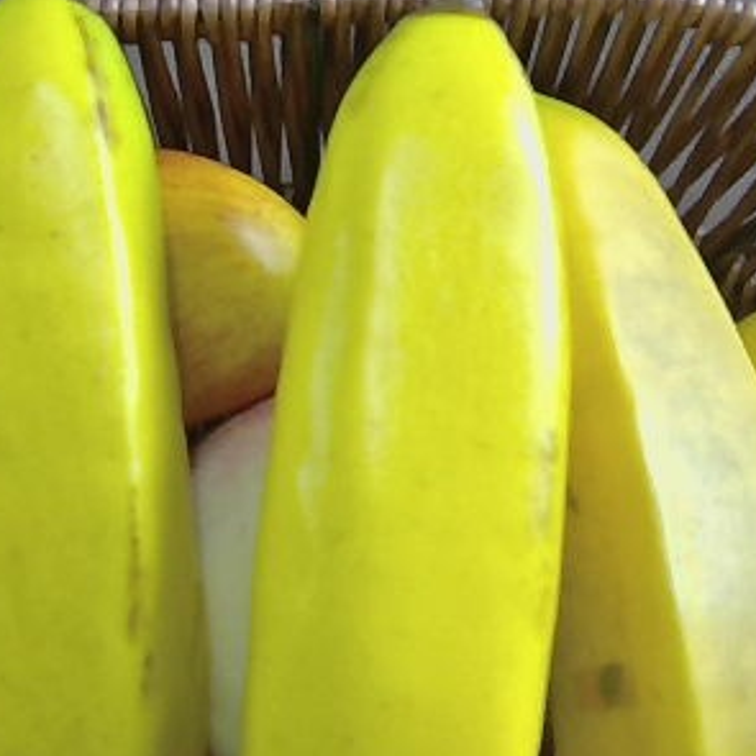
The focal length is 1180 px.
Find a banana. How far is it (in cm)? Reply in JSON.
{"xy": [413, 506], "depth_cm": 14.7}
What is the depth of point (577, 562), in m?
0.170
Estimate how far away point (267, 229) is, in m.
0.209
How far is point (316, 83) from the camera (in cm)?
22.1
